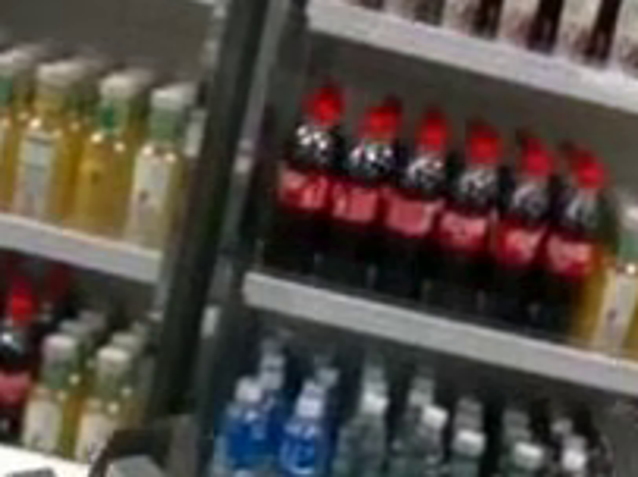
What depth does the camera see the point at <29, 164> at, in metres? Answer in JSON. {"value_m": 1.366}
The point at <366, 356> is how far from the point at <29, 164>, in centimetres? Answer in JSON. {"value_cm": 54.6}
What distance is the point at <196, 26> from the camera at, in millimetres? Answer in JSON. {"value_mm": 1585}
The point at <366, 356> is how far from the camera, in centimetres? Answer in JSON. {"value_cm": 155.8}
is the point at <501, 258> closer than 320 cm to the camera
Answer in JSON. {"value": true}
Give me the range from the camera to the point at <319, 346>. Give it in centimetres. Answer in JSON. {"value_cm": 158.3}
